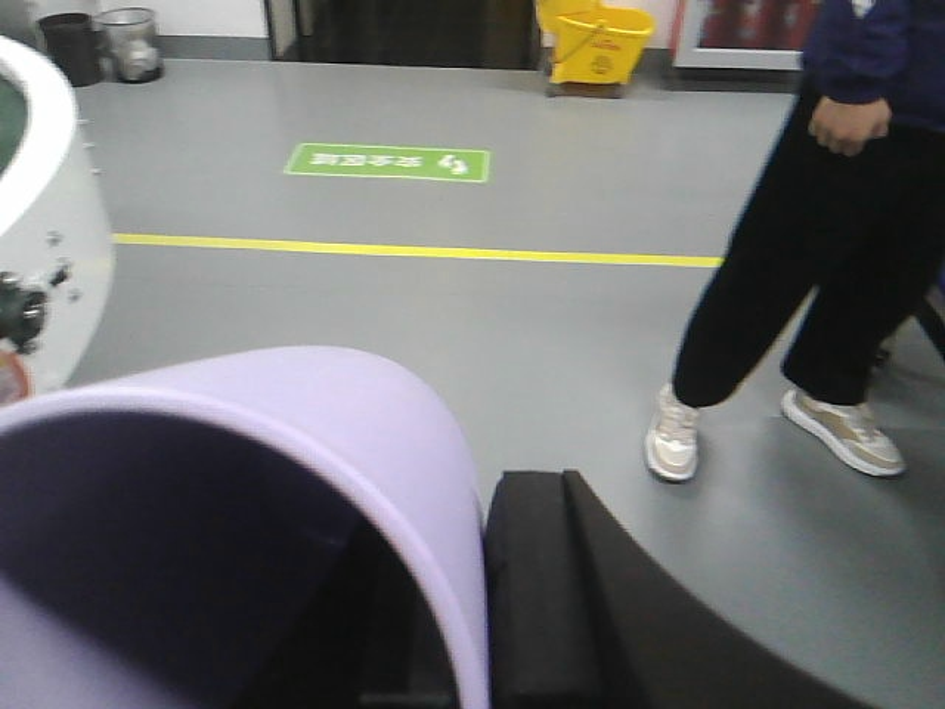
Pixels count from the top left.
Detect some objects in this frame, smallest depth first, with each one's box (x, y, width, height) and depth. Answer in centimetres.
- white machine: [0, 35, 115, 371]; 92.4 cm
- beige sneaker: [644, 384, 54, 99]; 158.9 cm
- beige sneaker: [781, 390, 124, 87]; 162.6 cm
- yellow mop bucket: [551, 6, 105, 78]; 323.2 cm

